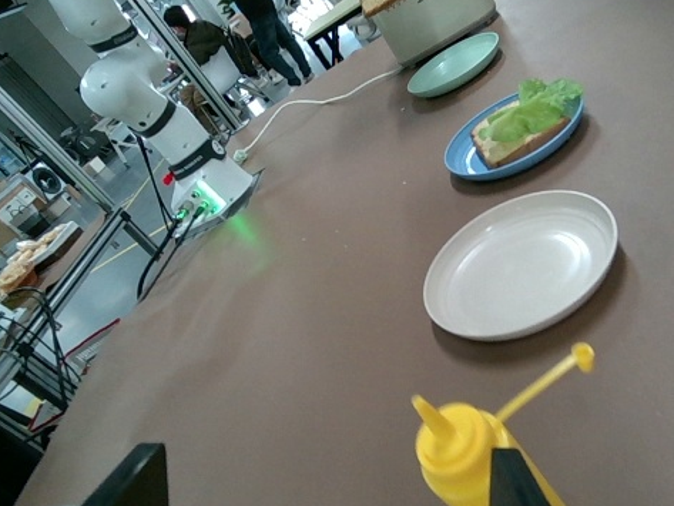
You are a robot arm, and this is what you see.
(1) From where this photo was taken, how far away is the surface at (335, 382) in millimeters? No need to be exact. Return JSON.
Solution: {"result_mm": 592}
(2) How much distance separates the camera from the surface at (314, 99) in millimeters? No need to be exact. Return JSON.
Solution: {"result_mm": 1617}
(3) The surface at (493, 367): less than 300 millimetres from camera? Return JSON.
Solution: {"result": false}
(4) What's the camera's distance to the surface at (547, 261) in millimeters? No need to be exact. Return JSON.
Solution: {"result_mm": 526}
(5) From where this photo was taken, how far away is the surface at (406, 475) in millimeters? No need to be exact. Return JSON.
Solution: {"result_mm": 448}
